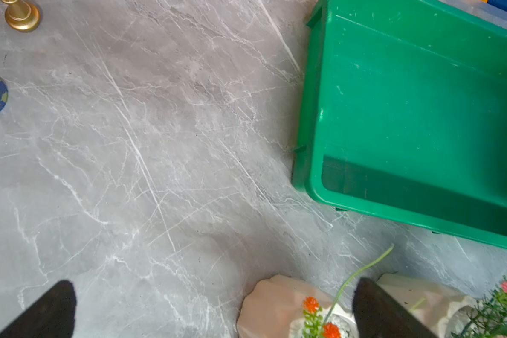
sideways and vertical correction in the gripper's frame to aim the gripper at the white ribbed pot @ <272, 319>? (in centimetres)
right: 4.2 and down: 13.0
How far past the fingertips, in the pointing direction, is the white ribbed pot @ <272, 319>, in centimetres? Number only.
7.3
